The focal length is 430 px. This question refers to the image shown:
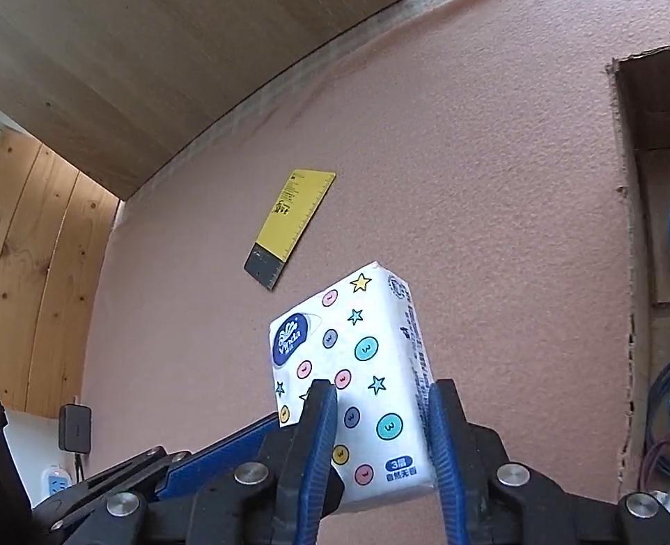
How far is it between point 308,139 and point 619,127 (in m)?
0.27

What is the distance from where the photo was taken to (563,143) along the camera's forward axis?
0.659 feet

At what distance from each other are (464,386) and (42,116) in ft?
2.16

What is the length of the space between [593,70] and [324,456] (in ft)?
0.81

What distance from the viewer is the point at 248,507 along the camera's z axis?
0.241ft

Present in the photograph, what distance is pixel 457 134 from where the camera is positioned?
251 mm

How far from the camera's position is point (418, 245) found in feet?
0.80

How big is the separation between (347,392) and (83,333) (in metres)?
0.62

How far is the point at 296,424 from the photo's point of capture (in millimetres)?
102

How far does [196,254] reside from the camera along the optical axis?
417 millimetres

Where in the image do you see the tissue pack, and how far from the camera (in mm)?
(357, 389), 121 mm

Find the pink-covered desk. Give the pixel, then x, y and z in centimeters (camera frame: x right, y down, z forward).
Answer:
(446, 92), at (7.4, -12.3, 26.7)

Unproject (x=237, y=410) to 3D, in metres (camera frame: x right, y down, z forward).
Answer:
(-0.075, 0.102, 0.304)

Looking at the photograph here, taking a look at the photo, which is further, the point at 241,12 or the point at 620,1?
the point at 241,12

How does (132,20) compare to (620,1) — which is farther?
(132,20)

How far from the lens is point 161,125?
51.5 centimetres

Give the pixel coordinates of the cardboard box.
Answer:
(628, 242)

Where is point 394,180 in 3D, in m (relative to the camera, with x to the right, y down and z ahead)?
(0.038, -0.059, 0.273)

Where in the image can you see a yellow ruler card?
(288, 225)

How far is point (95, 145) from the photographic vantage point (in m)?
0.55

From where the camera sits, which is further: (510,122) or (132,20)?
(132,20)
